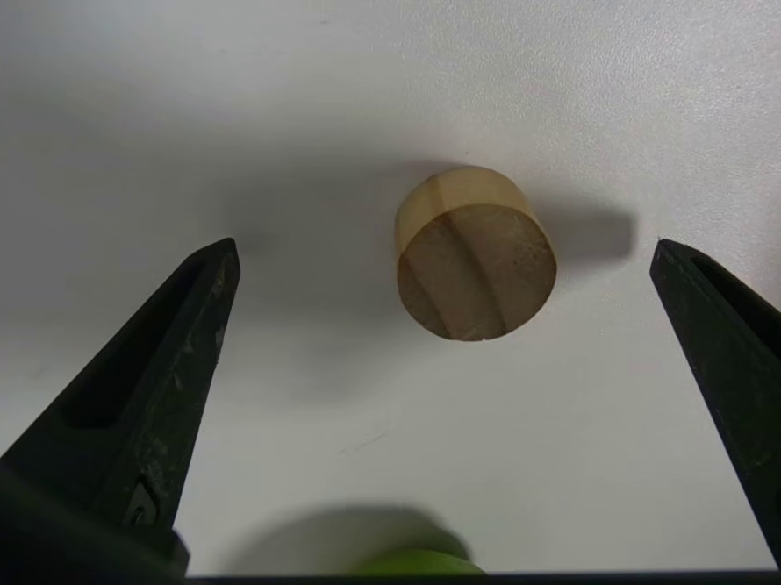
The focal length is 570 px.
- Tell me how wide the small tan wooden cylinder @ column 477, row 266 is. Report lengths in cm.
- 3.1 centimeters
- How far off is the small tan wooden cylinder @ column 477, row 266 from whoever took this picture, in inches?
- 4.5 inches
